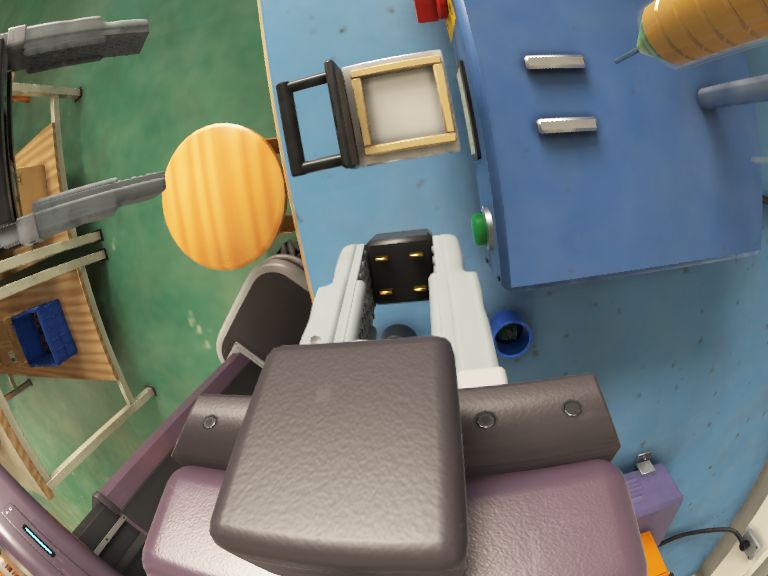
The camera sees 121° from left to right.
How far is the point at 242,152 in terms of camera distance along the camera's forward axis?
65.7 centimetres

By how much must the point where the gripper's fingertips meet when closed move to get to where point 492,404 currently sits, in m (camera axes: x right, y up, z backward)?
(0.013, -0.032, 0.090)

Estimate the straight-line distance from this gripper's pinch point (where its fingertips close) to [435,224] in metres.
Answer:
0.19

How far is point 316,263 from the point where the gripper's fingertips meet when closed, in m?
0.22

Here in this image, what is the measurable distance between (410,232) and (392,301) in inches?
1.25

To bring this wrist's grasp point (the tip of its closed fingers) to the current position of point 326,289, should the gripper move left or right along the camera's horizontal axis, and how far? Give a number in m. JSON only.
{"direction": "left", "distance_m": 0.028}

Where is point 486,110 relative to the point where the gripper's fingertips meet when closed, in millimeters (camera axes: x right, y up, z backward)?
(61, 110, -61)

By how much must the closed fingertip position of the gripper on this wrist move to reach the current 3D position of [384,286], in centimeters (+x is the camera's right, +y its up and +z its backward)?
(-0.8, -0.9, 0.6)

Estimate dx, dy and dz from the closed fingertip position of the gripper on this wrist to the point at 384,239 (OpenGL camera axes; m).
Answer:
(-0.008, 0.011, 0.009)

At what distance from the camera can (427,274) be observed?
0.487 feet

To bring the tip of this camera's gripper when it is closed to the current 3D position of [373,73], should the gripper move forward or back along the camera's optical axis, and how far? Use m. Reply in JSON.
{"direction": "forward", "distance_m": 0.042}

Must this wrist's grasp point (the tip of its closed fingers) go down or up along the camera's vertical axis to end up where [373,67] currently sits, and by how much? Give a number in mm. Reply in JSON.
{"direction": "up", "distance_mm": 128}

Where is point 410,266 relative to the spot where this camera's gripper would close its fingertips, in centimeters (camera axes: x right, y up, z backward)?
(0.3, 0.0, 1.0)

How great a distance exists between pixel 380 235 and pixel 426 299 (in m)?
0.04

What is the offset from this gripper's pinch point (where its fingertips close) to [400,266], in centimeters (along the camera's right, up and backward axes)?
(-0.1, 0.0, 0.9)

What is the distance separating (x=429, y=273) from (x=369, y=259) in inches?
1.00

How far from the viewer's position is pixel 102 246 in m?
1.30

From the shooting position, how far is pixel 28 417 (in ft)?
6.43

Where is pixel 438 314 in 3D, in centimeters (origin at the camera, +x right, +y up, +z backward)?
(1.6, -0.8, -10.8)

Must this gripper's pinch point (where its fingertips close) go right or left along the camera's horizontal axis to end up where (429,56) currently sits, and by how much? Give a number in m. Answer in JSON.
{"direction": "right", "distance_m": 0.020}
